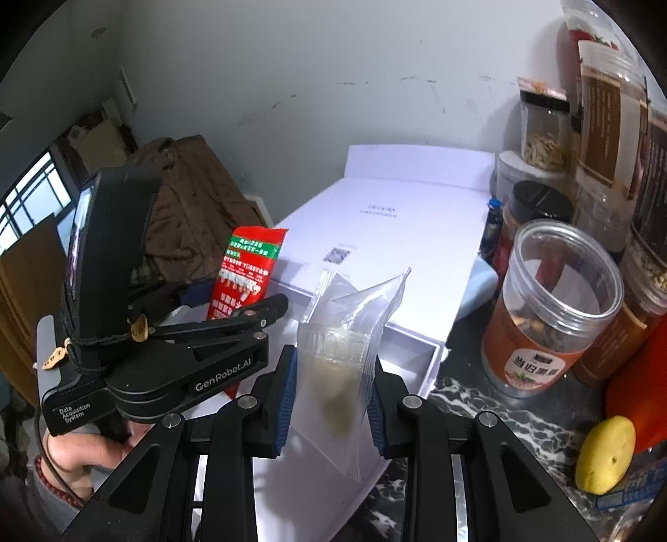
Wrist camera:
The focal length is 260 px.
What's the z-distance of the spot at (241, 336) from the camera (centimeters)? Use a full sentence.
The depth at the spot at (241, 336) is 12.4 centimetres.

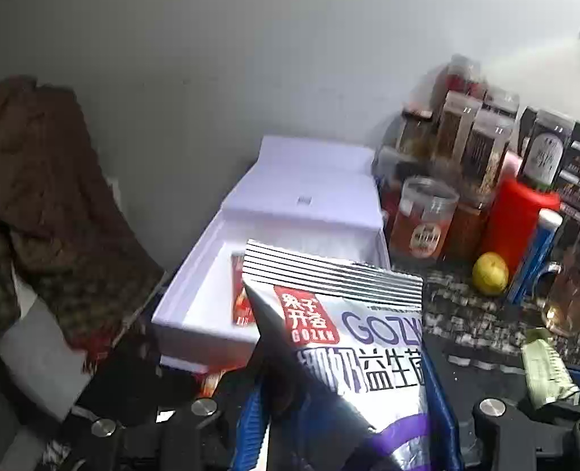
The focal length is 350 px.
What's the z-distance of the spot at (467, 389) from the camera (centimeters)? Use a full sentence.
The depth at the spot at (467, 389) is 7.7 centimetres.

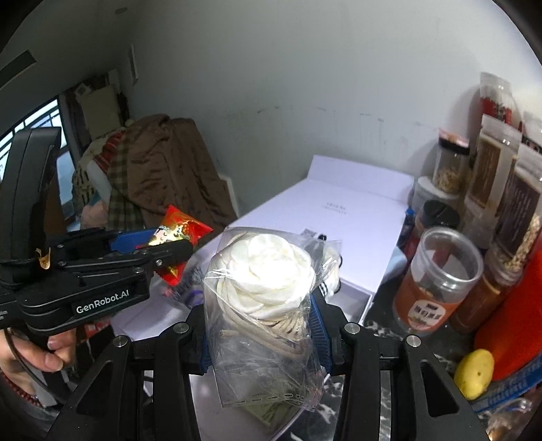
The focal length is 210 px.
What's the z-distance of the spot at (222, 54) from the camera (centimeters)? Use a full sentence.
The depth at the spot at (222, 54) is 51.7 centimetres.

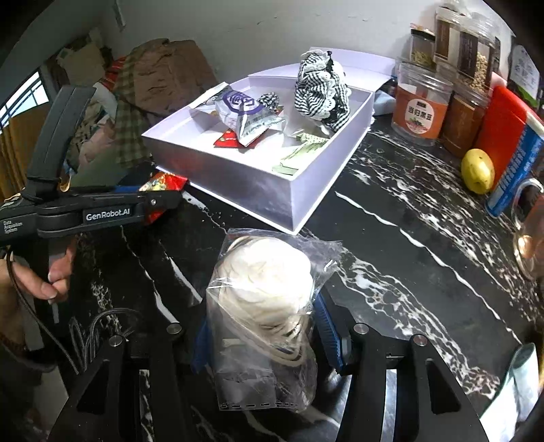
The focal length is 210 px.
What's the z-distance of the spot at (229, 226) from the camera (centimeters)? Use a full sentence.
The depth at the spot at (229, 226) is 18.2 centimetres.

